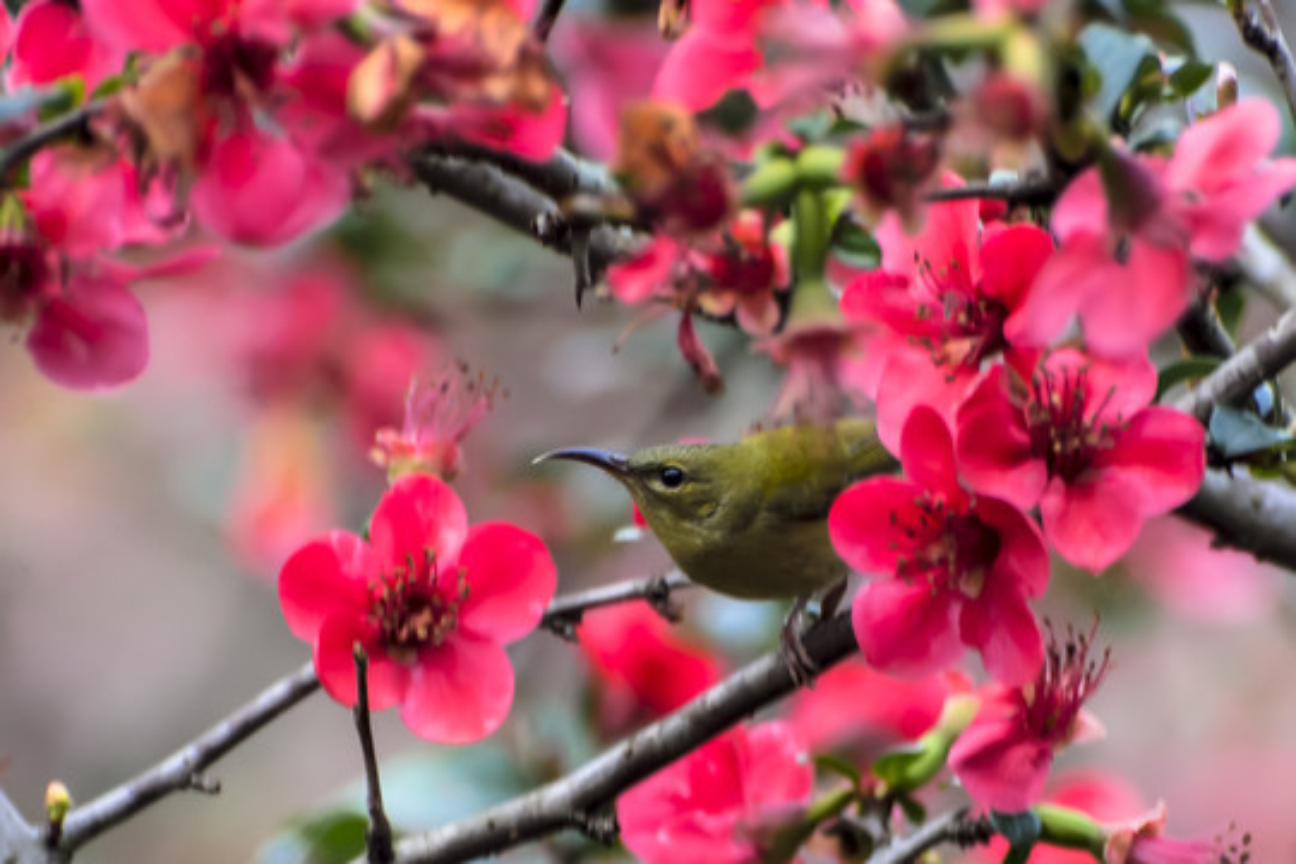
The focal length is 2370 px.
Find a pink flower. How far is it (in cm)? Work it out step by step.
Position in the image: (939, 565)
Edge pixels: (906, 426), (999, 680)
Apparent size = √((999 - 906)² + (680 - 426)²) = 270 px
Actual size ≈ 3.9 cm
Depth = focal length · actual size / apparent size = 2370 · 3.9 / 270 = 34.2 cm
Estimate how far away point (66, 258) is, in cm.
33.6
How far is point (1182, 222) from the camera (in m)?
0.29
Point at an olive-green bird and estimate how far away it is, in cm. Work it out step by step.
Position in the image: (747, 502)
Edge pixels: (536, 459), (896, 464)
Apparent size = √((896 - 536)² + (464 - 459)²) = 360 px
Actual size ≈ 7.0 cm
Depth = focal length · actual size / apparent size = 2370 · 7.0 / 360 = 46.1 cm
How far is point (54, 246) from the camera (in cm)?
33.3
